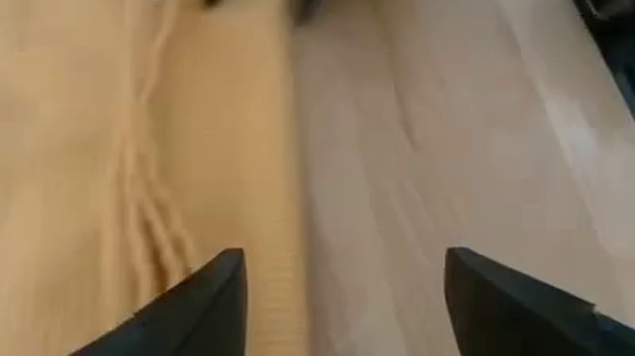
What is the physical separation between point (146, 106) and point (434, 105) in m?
0.133

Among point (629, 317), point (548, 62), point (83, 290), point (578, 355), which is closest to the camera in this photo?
point (578, 355)

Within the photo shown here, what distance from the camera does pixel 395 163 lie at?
0.230 metres

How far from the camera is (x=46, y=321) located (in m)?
0.172

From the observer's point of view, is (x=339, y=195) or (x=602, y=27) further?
(x=602, y=27)

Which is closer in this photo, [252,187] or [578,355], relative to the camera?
[578,355]

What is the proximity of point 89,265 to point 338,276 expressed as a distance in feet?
0.306

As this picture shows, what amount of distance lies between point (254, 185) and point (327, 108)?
2.27 inches

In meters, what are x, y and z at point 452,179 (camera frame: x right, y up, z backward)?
(0.060, -0.001, -0.232)

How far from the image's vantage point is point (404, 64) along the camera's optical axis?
0.258 m

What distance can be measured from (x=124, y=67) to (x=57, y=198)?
0.216ft

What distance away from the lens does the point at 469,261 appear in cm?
9.7

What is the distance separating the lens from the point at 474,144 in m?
0.243

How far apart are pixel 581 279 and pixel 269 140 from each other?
14.5 cm

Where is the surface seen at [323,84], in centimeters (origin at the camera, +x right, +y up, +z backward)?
(0.3, 4.4, -24.3)

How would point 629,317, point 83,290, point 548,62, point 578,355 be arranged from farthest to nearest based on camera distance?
point 548,62 > point 629,317 > point 83,290 > point 578,355

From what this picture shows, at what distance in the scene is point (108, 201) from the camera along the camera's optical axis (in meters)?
0.193

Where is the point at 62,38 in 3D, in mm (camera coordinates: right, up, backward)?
(-115, 63, -228)

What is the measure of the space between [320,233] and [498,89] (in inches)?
4.86

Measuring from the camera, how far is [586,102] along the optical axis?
268mm

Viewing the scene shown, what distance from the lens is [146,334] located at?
0.068 meters

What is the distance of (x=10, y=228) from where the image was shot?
0.186 metres

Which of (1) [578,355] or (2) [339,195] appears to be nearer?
(1) [578,355]
